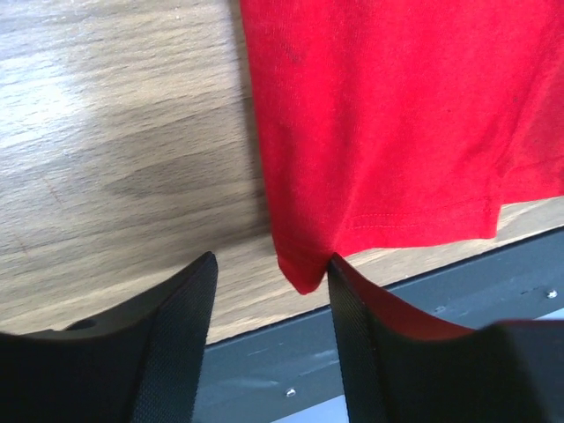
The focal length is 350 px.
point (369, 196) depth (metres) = 0.15
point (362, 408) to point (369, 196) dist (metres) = 0.09
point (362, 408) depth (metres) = 0.09
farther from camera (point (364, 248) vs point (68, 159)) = point (364, 248)
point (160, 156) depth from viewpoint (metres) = 0.12
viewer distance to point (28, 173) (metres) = 0.11
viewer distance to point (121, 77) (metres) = 0.10
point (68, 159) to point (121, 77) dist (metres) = 0.03
